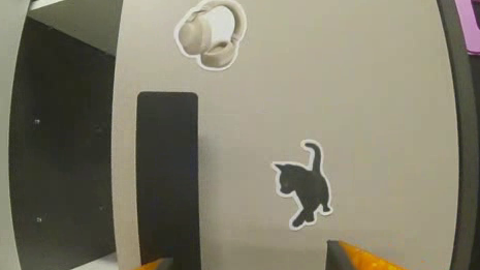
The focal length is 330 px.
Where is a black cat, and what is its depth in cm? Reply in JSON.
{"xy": [305, 183], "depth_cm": 21.5}
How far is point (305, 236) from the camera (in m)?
0.210
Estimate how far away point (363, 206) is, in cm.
20.9
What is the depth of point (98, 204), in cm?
57.8
